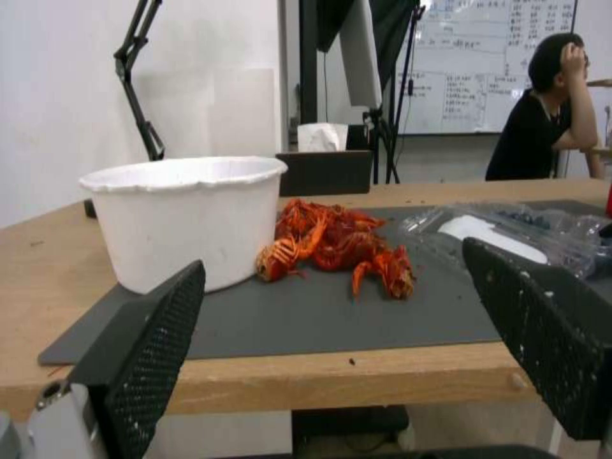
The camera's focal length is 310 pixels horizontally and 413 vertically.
> How far away from the viewer does the surface at x=372, y=239 sit?
A: 72.0 cm B: 35.7 cm C: 50.7 cm D: 25.2 cm
B
> between the surface at x=423, y=103 and the surface at x=65, y=275 which is further from camera
A: the surface at x=65, y=275 B: the surface at x=423, y=103
B
> What's the spatial distance between the surface at x=194, y=190 and the surface at x=423, y=103?
A: 120.9 cm B: 183.1 cm C: 277.2 cm
C
> Depth to the surface at x=178, y=205, please.
A: 13.3 cm B: 28.3 cm
B
> I want to know how far the surface at x=274, y=38 is from the camera.
A: 78.9 cm B: 152.7 cm C: 21.1 cm D: 40.8 cm
A
> So which is further, the surface at x=194, y=190 or the surface at x=257, y=361?
A: the surface at x=194, y=190 B: the surface at x=257, y=361
A
